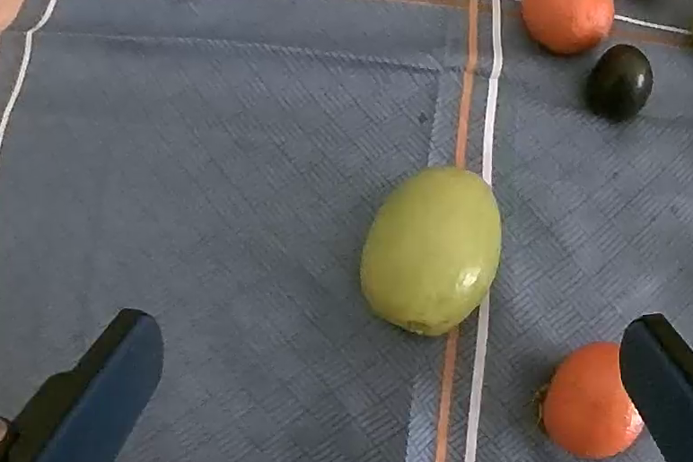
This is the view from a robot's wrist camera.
**Question:** Which way would you flick the orange fruit at [568, 8], right or left from the camera's view, to widen its gap to the green fruit at [434, 239]? Return JSON.
**Answer:** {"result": "right"}

**Question:** Is it accurate to tell a viewer of this photo that the green fruit at [434, 239] sits on the left side of the orange fruit at [568, 8]? Return JSON.
**Answer:** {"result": "yes"}

**Question:** Sorting the green fruit at [434, 239] and the orange fruit at [568, 8] by pixel row counted from the top, largest first, which ends up first in the list: the green fruit at [434, 239] or the orange fruit at [568, 8]? Return JSON.
**Answer:** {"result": "the green fruit"}

